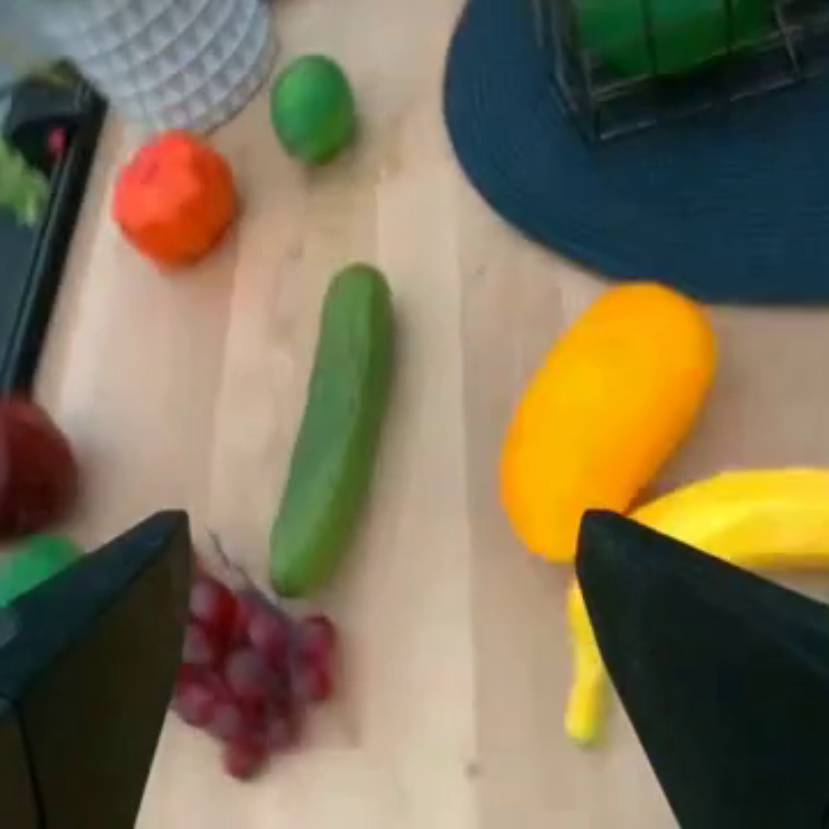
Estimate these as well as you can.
**Would you say the yellow-orange fruit is left or right of the gripper?**
right

**how far till the fingertips are even with the cucumber
I need it in cm.**
21.3

**What is the projected distance from the fingertips to the yellow-orange fruit along the approach direction, in cm?**
14.6

**Does the direction the gripper faces take it within 2.6cm of the cucumber? (yes/no)**
No.

